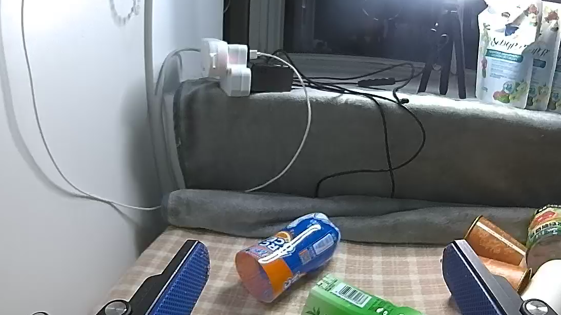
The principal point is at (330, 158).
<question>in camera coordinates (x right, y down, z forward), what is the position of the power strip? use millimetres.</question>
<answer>-135, -125, 417</answer>
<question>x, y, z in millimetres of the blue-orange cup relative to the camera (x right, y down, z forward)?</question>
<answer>-41, 108, 323</answer>
